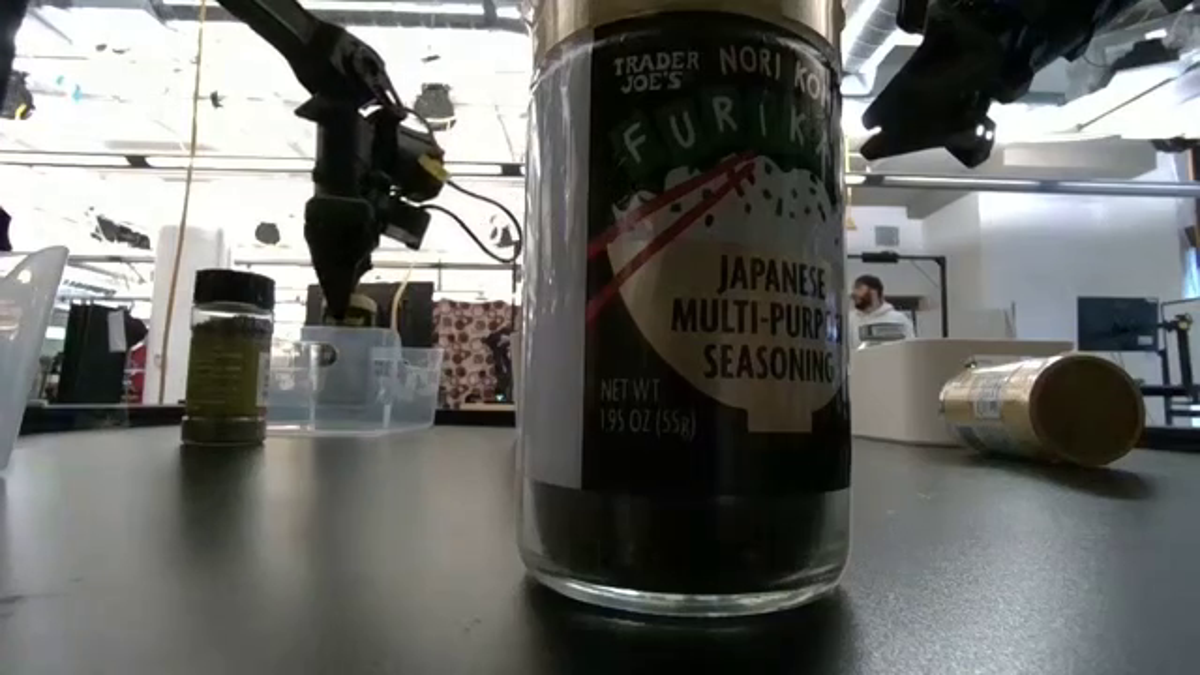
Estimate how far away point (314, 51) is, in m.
0.58
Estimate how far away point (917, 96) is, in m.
0.37
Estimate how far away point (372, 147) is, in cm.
61.9
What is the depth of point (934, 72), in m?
0.37
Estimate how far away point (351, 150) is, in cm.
59.7
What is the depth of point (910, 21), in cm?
44.2
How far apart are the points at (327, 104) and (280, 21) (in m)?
0.08
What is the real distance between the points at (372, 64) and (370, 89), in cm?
2.6
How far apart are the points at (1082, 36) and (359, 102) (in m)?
0.60
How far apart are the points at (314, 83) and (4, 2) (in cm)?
23.0
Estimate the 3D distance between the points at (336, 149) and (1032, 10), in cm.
55.4
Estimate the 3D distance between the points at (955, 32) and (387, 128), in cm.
52.6
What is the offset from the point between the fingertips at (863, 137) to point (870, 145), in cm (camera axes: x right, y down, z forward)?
1.2, 0.0, 1.5
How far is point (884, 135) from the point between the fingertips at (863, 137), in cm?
2.5
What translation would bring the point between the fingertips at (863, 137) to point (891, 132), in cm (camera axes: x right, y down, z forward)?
2.5, -0.8, 1.4
